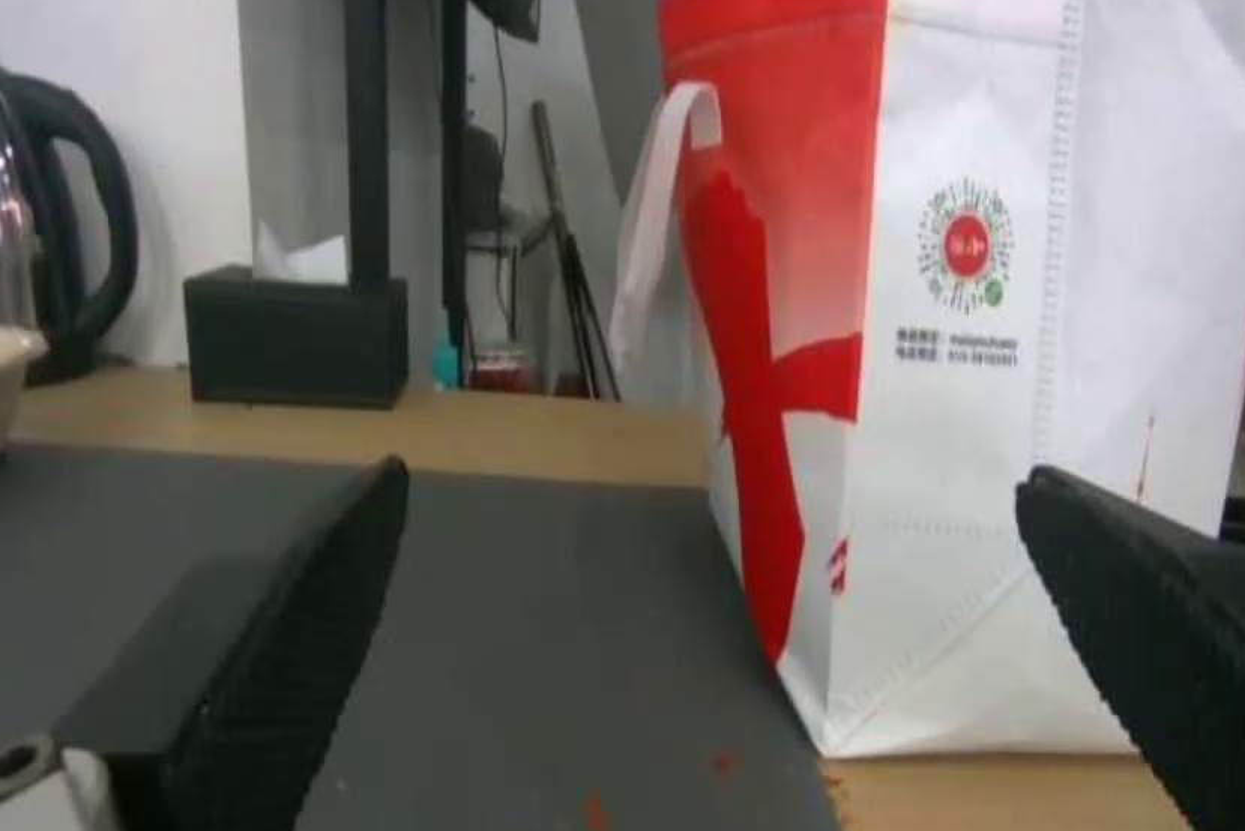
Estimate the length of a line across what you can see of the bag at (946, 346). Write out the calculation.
Real size: about 30.4 cm
Edges: (614, 306), (1243, 383)
Apparent size = sqrt((1243 - 614)^2 + (383 - 306)^2) = 634 px
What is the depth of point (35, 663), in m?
0.370
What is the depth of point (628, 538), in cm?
56.4
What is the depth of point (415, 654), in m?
0.410
